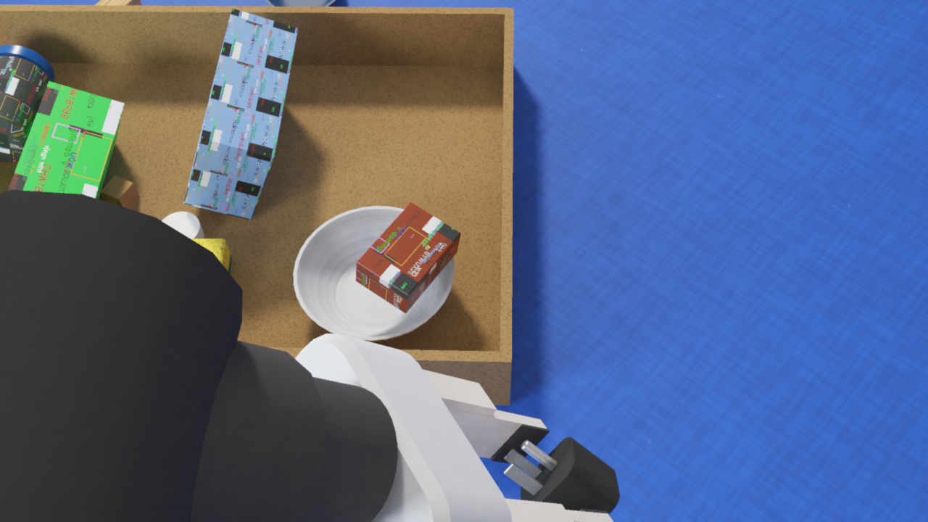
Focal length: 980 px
(1) How do the charger at (x=565, y=477) and the box at (x=242, y=116) compare, which is closer to the camera?
Solution: the charger
(2) Camera-to-block at (x=120, y=192) range, in centimetres?
Solution: 92 cm
(3) The spot at pixel (x=242, y=449) or the spot at pixel (x=180, y=45), which one's closer?
Solution: the spot at pixel (x=242, y=449)
(4) Guess how far the spot at pixel (x=665, y=48) is from the lens. (in centimetres)
Solution: 105 cm
(5) what depth is the spot at pixel (x=145, y=8) at
(in centimetres)
Solution: 99 cm
(6) Quick one: depth of the spot at pixel (x=150, y=69), in centimetres?
Solution: 104 cm
(7) Guess how far the spot at pixel (x=43, y=6) is from the lens. (in centimetres)
Solution: 99 cm
(8) Give the depth of the spot at pixel (x=308, y=233) relative to the camera. (in centimetres)
Solution: 92 cm
